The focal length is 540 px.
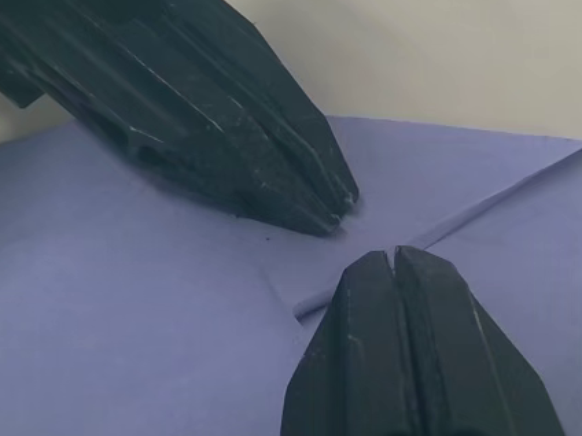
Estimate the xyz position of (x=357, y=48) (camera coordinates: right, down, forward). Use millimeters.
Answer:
(18, -46, 145)

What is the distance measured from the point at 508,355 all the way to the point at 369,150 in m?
0.063

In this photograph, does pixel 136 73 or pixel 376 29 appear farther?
pixel 376 29

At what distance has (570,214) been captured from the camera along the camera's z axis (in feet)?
0.334

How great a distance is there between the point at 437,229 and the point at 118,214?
2.57 inches

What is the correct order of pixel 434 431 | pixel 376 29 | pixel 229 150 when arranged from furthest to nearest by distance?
pixel 376 29
pixel 229 150
pixel 434 431

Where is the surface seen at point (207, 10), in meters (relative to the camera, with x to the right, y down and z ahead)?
(-0.016, -0.040, 0.104)

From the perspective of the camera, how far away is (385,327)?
68 mm

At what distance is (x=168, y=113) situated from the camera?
99 mm

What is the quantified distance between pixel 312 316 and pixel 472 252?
33mm

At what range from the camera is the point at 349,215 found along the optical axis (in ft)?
0.357

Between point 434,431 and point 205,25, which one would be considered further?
point 205,25

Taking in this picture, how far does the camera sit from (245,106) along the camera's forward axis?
0.100 meters

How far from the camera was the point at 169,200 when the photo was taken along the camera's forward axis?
11.6 cm

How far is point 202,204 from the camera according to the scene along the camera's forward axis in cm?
11.4

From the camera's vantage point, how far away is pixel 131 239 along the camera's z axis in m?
0.111

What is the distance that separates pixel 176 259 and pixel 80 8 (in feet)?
0.163

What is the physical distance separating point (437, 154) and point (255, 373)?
0.059 metres

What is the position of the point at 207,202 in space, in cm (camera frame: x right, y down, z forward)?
(-1.7, -0.3, 11.4)

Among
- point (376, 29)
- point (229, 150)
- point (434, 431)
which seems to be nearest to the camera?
point (434, 431)

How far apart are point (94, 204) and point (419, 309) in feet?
0.250

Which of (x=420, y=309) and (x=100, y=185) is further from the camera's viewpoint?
(x=100, y=185)

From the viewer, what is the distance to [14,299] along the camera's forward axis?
0.355 feet
